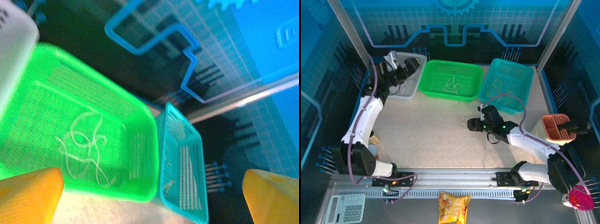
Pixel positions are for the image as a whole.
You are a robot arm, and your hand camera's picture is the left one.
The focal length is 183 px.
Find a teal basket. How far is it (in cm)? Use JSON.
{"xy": [182, 154], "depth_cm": 76.5}
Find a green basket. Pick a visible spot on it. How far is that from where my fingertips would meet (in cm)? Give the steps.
Where the fingertips would meet: at (151, 178), depth ≈ 9.3 cm
Green basket: at (140, 140), depth ≈ 53.9 cm
Forward = object depth − fingertip depth = 53.9 − 9.3 = 44.6 cm
Right of the fingertips ≈ -2.8 cm
Down from the fingertips ≈ 5.0 cm
Distance = √(forward² + right² + down²) = √(44.6² + (-2.8)² + 5.0²) = 45.0 cm
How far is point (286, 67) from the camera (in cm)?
67.9
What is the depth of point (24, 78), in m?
0.355
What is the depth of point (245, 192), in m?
0.092
